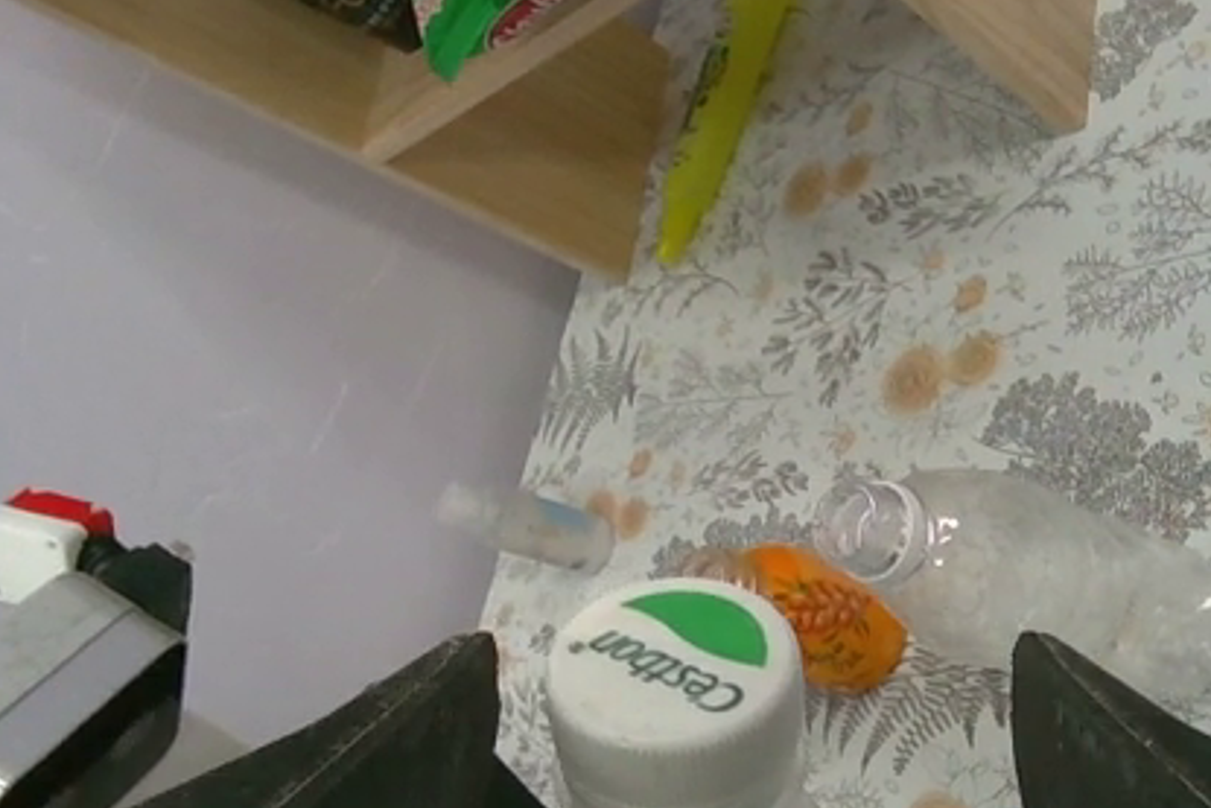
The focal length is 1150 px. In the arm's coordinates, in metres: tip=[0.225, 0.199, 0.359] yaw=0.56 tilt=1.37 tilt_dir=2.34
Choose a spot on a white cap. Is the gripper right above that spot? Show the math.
White cap: at (675, 675)
Where the gripper would land: (751, 661)
Error right in the picture ≈ -0.007 m
Error up in the picture ≈ -0.002 m
Picture right, in the arm's axes = (cos(yaw), sin(yaw)) = (cos(0.56), sin(0.56)) = (0.847, 0.531)
Picture up, in the arm's axes = (-sin(yaw), cos(yaw)) = (-0.531, 0.847)
Move = error right · picture right + error up · picture up = -0.007 · (0.847, 0.531) + (-0.002) · (-0.531, 0.847) = (-0.005, -0.005) m
Goal = tip + move = (0.225, 0.199) + (-0.005, -0.005) = (0.220, 0.194) m
Distance to move = √((-0.005)² + (-0.005)²) = 0.007 m
Lined up (within 0.02 m)? 0.007 < 0.02, so yes
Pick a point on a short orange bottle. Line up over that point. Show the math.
Short orange bottle: at (850, 634)
Where the gripper would land: (751, 661)
Error right in the picture ≈ -0.244 m, ignoring height (the point only appears right of the landing spot because of the viewpoint)
Error up in the picture ≈ 0.123 m
Picture right, in the arm's axes = (cos(yaw), sin(yaw)) = (cos(0.56), sin(0.56)) = (0.847, 0.531)
Picture up, in the arm's axes = (-sin(yaw), cos(yaw)) = (-0.531, 0.847)
Move = error right · picture right + error up · picture up = -0.244 · (0.847, 0.531) + 0.123 · (-0.531, 0.847) = (-0.272, -0.025) m
Goal = tip + move = (0.225, 0.199) + (-0.272, -0.025) = (-0.047, 0.174) m
Distance to move = √((-0.272)² + (-0.025)²) = 0.273 m
Lined up before the move (within 0.02 m)? 0.273 ≥ 0.02, so no
